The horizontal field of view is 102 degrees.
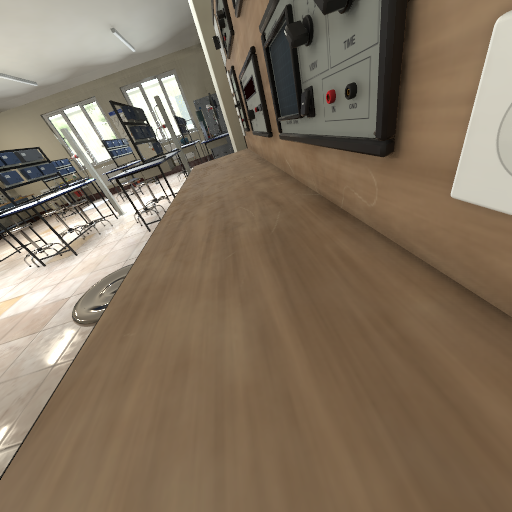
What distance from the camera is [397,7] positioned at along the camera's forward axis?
127 mm

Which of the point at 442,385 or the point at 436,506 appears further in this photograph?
the point at 442,385

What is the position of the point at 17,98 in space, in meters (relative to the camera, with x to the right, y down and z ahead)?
(-6.546, -4.323, 5.610)

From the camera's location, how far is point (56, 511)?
0.115 m

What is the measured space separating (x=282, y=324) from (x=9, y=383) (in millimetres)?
2037

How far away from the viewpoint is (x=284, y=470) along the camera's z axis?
10.3 centimetres

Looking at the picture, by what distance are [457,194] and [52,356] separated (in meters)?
2.052

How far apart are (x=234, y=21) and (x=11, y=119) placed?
996.7cm

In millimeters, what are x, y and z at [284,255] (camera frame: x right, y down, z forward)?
(35, -1, 251)

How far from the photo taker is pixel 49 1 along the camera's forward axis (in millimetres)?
2992

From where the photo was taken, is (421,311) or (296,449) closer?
(296,449)

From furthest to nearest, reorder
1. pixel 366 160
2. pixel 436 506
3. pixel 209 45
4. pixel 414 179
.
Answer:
pixel 209 45 > pixel 366 160 > pixel 414 179 > pixel 436 506

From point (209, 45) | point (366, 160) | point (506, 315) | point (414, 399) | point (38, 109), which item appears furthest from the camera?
point (38, 109)

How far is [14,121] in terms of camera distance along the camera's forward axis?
6.277 meters

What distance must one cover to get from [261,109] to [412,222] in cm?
53.3

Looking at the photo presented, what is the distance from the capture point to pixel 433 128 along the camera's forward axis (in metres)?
0.139

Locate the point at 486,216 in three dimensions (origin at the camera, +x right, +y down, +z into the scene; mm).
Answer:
(141, -24, 125)

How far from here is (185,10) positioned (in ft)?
14.023

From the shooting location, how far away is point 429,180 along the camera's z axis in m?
0.154

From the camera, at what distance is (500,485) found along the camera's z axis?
83 mm

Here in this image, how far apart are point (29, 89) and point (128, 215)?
16.438 ft

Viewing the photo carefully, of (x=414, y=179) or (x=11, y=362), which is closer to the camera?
(x=414, y=179)

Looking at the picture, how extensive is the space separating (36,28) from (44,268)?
4062mm
